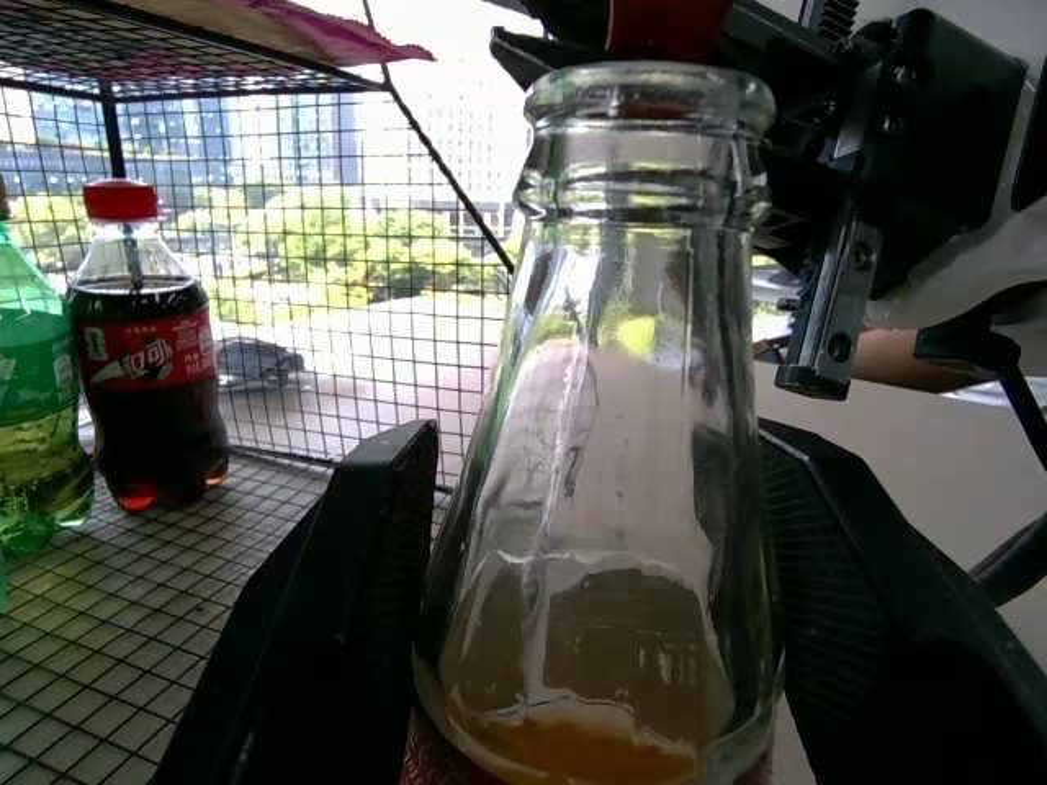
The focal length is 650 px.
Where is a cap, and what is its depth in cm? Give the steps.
Location: (110, 200)
Opposite edges: (121, 179), (121, 219)
Apparent size = 219 - 179 = 40 px
True size ~ 1.8 cm
Distance = focal length * true size / apparent size = 650 * 1.8 / 40 = 29.2 cm
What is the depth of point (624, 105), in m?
0.07
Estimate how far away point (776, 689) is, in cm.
7.4
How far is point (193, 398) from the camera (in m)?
0.31
